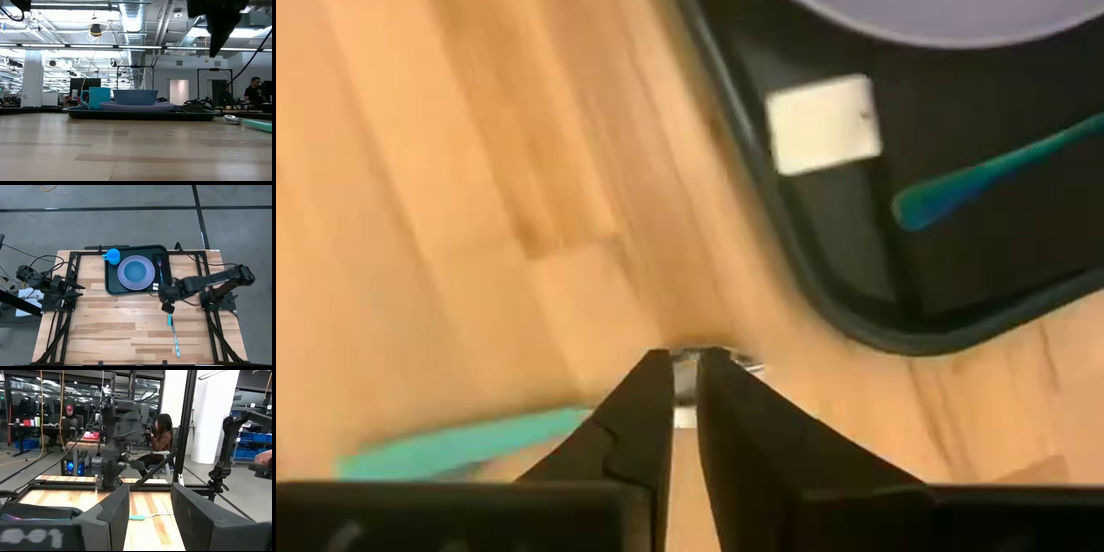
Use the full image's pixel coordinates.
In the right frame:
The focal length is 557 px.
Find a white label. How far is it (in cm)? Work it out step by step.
Position in the image: (823, 123)
Edge pixels: (770, 135), (875, 115)
Apparent size = sqrt((875 - 770)^2 + (135 - 115)^2) = 107 px
True size: about 4.8 cm
Depth = focal length * true size / apparent size = 557 * 4.8 / 107 = 25.0 cm
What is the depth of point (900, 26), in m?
0.22
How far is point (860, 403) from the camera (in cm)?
26.8
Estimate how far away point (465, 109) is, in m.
0.24
